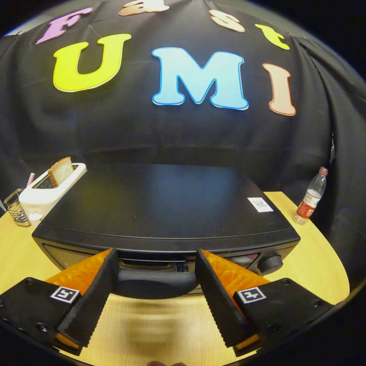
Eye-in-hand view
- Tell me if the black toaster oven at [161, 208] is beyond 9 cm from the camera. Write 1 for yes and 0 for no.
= 1
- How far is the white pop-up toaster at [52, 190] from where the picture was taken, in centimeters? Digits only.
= 22.9
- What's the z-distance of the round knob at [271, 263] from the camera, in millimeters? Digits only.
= 155
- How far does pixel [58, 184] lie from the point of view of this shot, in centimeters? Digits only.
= 26.2
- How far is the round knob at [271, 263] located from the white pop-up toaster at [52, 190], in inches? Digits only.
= 14.5
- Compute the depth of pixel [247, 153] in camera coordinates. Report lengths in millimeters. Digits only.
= 624
